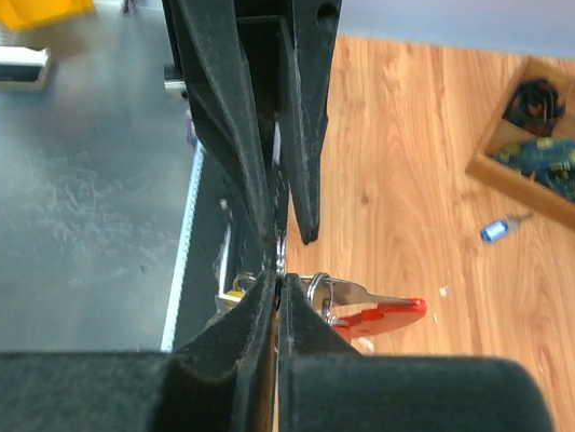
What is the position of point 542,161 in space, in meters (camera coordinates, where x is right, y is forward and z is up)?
(0.381, 0.616, 0.082)

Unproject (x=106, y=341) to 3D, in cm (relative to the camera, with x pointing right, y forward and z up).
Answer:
(-22.9, 52.9, -15.9)

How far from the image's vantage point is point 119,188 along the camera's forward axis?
0.623 meters

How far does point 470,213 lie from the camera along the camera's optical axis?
639mm

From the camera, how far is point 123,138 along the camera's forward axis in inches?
26.02

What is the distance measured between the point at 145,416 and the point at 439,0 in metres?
0.896

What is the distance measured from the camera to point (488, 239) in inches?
24.36

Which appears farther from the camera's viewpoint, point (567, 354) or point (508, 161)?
point (508, 161)

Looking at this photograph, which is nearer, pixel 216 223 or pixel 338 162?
pixel 216 223

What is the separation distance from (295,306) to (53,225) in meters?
0.587

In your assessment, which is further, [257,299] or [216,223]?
[216,223]

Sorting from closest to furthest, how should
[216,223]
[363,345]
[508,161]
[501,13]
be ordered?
[363,345]
[216,223]
[508,161]
[501,13]

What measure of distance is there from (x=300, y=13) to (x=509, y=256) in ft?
1.903

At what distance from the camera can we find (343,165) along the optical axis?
66.4 cm

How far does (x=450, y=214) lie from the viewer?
2.087 feet

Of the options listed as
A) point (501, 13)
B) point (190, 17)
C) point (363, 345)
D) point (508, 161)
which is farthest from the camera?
point (501, 13)

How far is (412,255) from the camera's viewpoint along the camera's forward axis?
60.3 centimetres

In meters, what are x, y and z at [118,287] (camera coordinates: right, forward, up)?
(-0.225, 0.559, -0.096)

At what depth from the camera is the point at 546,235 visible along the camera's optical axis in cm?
62.8

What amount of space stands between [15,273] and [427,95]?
69.7 centimetres

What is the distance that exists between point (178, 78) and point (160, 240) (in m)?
0.425

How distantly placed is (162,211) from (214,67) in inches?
19.31

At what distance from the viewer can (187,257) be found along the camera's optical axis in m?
0.582
